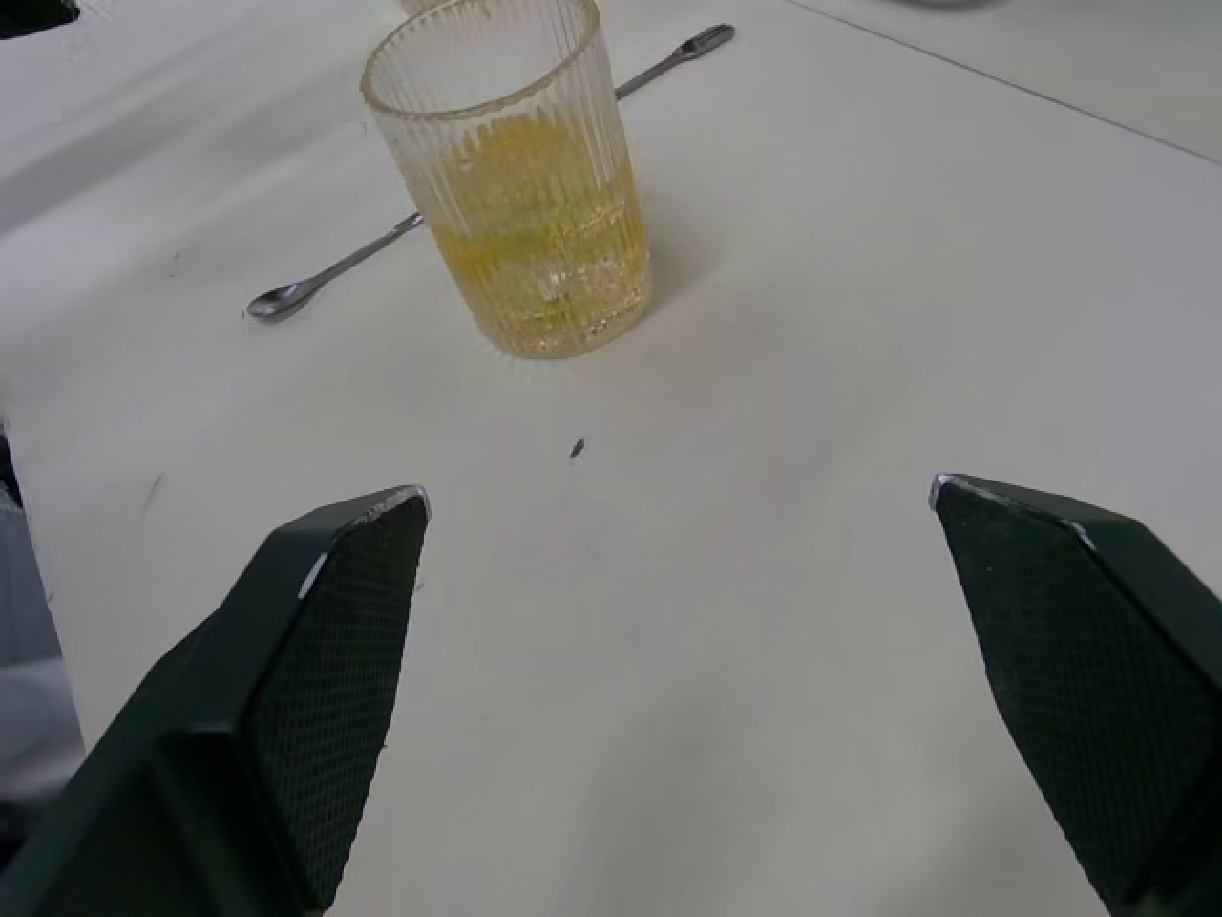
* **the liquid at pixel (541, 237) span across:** 6.3 cm.
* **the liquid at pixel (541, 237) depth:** 21.9 cm.
